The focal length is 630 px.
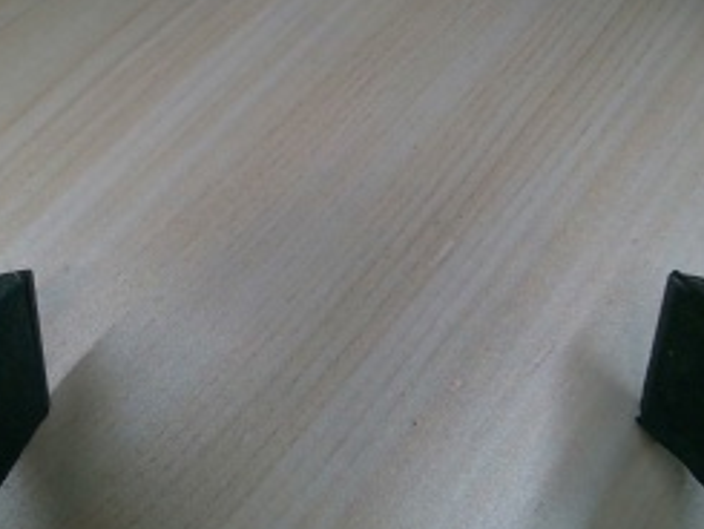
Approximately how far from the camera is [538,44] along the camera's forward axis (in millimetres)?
137

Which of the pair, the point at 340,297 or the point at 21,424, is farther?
the point at 340,297

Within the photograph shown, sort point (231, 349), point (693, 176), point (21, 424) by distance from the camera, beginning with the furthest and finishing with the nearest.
point (693, 176)
point (231, 349)
point (21, 424)

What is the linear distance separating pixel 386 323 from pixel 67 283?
2.19 inches

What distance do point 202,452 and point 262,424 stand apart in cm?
1.0

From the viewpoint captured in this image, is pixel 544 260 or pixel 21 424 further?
pixel 544 260

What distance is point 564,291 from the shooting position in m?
0.11

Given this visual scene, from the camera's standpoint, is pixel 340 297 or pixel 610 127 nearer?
pixel 340 297

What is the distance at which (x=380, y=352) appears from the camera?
0.10 metres

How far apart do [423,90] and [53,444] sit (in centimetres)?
9.5

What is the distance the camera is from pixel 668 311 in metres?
0.09

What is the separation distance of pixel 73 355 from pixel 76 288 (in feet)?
0.04

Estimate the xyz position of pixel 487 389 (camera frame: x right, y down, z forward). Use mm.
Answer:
(21, 20, 103)

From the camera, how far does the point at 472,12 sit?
140 millimetres

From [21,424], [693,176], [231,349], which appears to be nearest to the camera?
[21,424]

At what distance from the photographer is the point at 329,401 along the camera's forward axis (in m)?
0.10

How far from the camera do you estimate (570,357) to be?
10.6 cm

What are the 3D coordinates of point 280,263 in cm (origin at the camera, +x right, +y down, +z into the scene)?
(-1.3, 0.0, 10.9)

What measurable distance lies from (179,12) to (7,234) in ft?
0.20

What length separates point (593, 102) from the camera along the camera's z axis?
5.15 inches

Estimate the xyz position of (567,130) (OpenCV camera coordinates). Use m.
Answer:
(0.042, -0.026, 0.127)

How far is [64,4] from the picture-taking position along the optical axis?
5.21 inches

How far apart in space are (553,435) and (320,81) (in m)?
0.08
